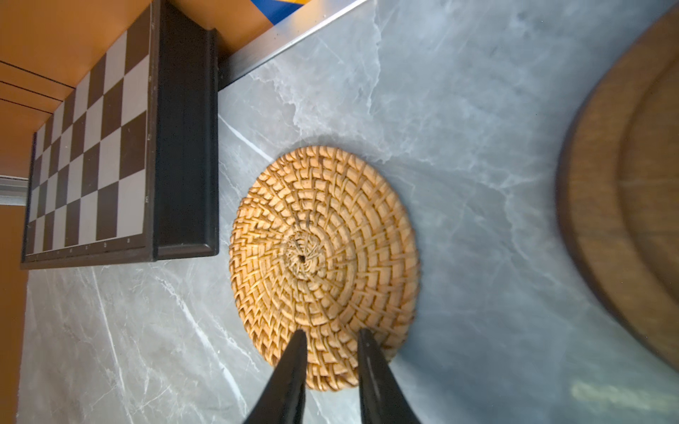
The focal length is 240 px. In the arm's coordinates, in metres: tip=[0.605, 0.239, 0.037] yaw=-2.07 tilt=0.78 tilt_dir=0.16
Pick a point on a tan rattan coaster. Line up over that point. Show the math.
Tan rattan coaster: pixel (323, 264)
Where the gripper would land: (342, 331)
Error right in the image ≈ -0.010 m
Error up in the image ≈ 0.026 m
Image right, in the arm's axes = (cos(yaw), sin(yaw)) = (cos(-2.07), sin(-2.07)) = (-0.479, -0.878)
Image up, in the arm's axes = (-sin(yaw), cos(yaw)) = (0.878, -0.479)
Move = error right * image right + error up * image up = -0.010 * (-0.479, -0.878) + 0.026 * (0.878, -0.479) = (0.028, -0.004) m
Goal = tip + move = (0.605, 0.239) + (0.028, -0.004) = (0.633, 0.235) m
Length of the move = sqrt(0.028^2 + (-0.004)^2) = 0.028 m
Lined up to begin with (within 0.02 m)? 0.028 >= 0.02, so no
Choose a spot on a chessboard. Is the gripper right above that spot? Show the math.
Chessboard: pixel (87, 165)
Where the gripper would land: (342, 331)
Error right in the image ≈ -0.210 m
Error up in the image ≈ 0.093 m
Image right, in the arm's axes = (cos(yaw), sin(yaw)) = (cos(-2.07), sin(-2.07)) = (-0.479, -0.878)
Image up, in the arm's axes = (-sin(yaw), cos(yaw)) = (0.878, -0.479)
Move = error right * image right + error up * image up = -0.210 * (-0.479, -0.878) + 0.093 * (0.878, -0.479) = (0.182, 0.140) m
Goal = tip + move = (0.605, 0.239) + (0.182, 0.140) = (0.787, 0.379) m
Length of the move = sqrt(0.182^2 + 0.140^2) = 0.230 m
Lined up (within 0.02 m)? 0.230 >= 0.02, so no
